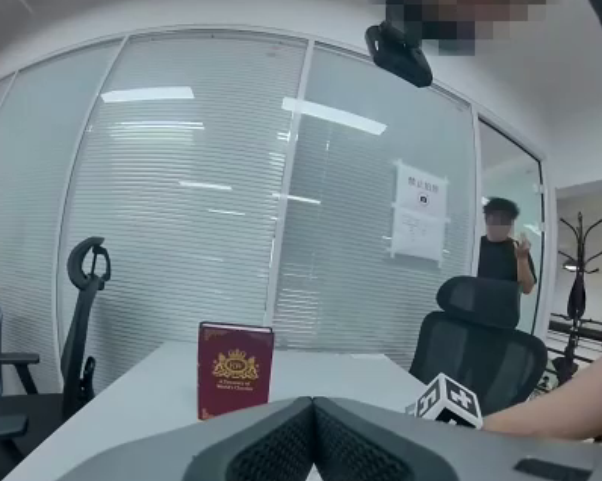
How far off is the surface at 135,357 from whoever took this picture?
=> 829 millimetres.
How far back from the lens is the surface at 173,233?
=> 925 millimetres.
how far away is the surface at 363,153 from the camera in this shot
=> 1091 millimetres.
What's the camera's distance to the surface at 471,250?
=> 1139 millimetres.
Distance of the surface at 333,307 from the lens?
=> 982 millimetres.
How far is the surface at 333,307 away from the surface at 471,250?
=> 891 millimetres.
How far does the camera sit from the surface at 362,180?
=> 1073 millimetres.
